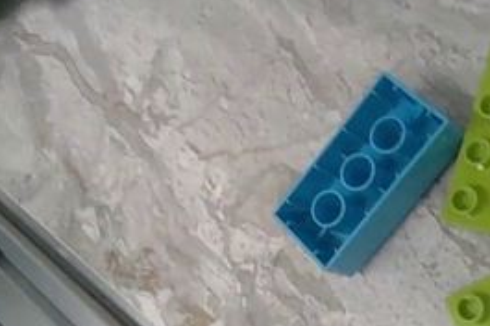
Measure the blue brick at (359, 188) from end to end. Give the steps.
Actual span ≈ 6.3 cm
Endpoints: (308, 251), (426, 106)
Span in the image = √((426 - 308)² + (251 - 106)²) = 187 px
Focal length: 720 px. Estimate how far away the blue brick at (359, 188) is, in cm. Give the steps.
Distance = focal length × actual span / span in the image = 720 × 6.3 / 187 = 24.3 cm
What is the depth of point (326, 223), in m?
0.252
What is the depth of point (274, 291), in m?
0.280
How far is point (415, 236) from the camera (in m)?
0.252
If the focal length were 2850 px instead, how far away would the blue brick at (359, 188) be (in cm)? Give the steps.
Distance = focal length × actual span / span in the image = 2850 × 6.3 / 187 = 96.0 cm
